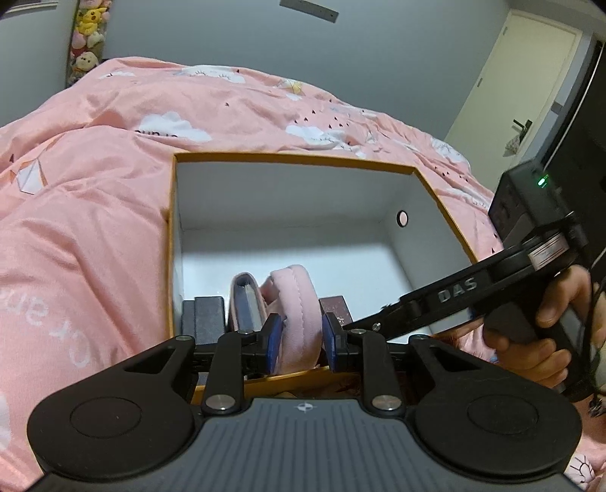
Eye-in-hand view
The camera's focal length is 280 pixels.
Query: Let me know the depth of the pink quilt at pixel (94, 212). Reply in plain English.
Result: In camera coordinates, the pink quilt at pixel (94, 212) has a depth of 0.201 m.
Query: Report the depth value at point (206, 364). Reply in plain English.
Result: The range from the camera to point (206, 364) is 0.093 m.
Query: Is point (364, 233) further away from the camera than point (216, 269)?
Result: yes
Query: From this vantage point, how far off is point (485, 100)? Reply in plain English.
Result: The distance from the camera to point (485, 100) is 1.884 m.
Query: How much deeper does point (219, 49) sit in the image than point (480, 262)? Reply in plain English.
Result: Relative to the camera, point (219, 49) is deeper than point (480, 262) by 1.396 m.
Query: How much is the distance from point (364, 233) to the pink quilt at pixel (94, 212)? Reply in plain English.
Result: The distance from point (364, 233) to the pink quilt at pixel (94, 212) is 0.343 m.
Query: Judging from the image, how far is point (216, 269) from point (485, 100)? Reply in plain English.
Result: Measured point to point, point (216, 269) and point (485, 100) are 2.724 m apart.
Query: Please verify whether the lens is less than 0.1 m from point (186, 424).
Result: yes
